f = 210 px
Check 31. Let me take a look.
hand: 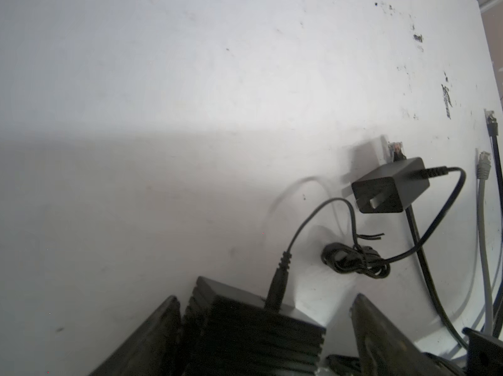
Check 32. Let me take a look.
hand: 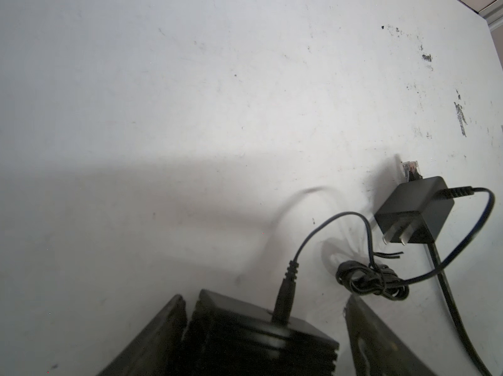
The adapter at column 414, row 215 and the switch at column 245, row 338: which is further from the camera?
I think the adapter.
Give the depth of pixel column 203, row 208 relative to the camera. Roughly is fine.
Around 112 mm.
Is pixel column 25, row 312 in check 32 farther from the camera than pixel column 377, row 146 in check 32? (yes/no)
No
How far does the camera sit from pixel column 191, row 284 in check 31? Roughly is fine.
Pixel column 191, row 284 in check 31 sits about 109 mm away.
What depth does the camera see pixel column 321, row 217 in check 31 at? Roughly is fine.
About 150 mm from the camera.
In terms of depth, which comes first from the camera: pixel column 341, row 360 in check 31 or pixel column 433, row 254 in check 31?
Pixel column 341, row 360 in check 31, it seems.
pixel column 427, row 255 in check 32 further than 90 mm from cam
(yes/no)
Yes
